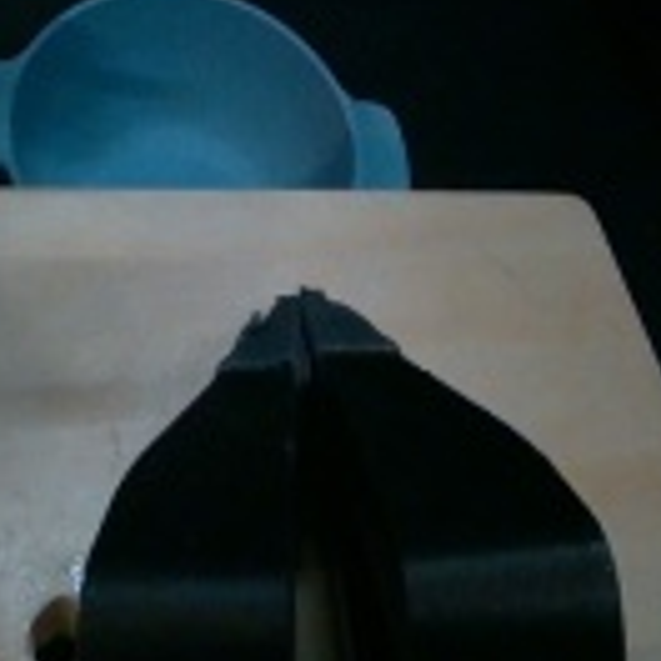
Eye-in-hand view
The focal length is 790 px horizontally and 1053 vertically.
Are the camera and pixel [608, 643] separated by more than 3.3 cm? Write 1 for yes and 0 for no.
1
How far is the wooden box near [52, 488] located from pixel [87, 653]?
7.7 cm
Pixel [272, 398] from pixel [282, 513], distance?
2.2 cm
What's the range from the camera to the wooden box near [52, 488]?
14.3 cm
Camera-wise, pixel [87, 653] or pixel [272, 398], which is closer?
pixel [87, 653]
